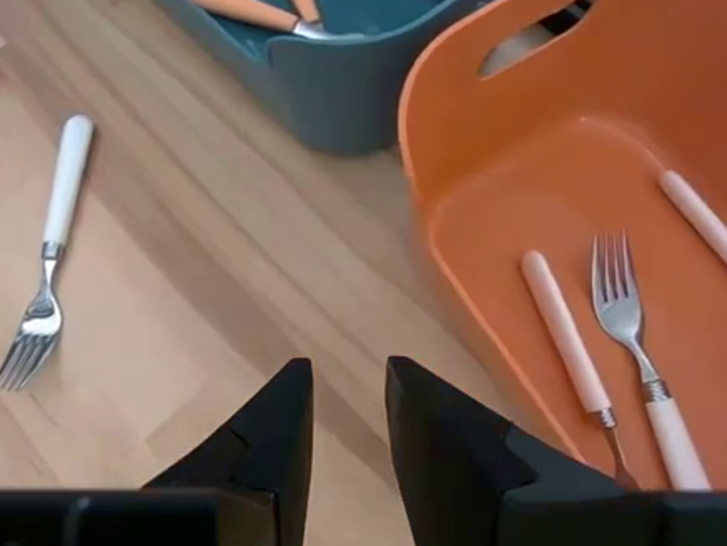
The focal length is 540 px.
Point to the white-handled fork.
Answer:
[49,255]

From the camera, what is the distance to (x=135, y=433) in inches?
10.60

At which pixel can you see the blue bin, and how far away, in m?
(341,97), 0.247 m

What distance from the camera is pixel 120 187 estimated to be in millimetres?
311

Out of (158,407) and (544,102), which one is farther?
(544,102)

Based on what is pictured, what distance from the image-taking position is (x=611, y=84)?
0.303 metres

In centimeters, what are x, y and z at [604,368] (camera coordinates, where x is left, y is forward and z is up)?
(-12.1, 28.8, -4.9)

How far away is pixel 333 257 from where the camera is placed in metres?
0.304

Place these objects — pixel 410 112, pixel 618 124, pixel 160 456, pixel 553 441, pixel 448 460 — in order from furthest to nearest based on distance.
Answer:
1. pixel 618 124
2. pixel 160 456
3. pixel 553 441
4. pixel 410 112
5. pixel 448 460

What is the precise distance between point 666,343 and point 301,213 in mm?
203

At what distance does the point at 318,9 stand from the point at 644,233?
23.8 centimetres

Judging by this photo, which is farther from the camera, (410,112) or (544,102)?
(544,102)

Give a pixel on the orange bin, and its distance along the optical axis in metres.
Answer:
[707,82], 0.284 metres

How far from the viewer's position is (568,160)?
322mm

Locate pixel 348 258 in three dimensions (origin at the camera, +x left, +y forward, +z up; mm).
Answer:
(9, 304, 8)

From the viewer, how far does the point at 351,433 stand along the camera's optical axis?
0.276 meters

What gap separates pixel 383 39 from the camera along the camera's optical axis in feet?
0.670

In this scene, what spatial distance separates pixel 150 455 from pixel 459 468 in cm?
23.9

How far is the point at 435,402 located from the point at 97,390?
0.248m

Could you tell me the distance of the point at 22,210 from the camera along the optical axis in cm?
30.4
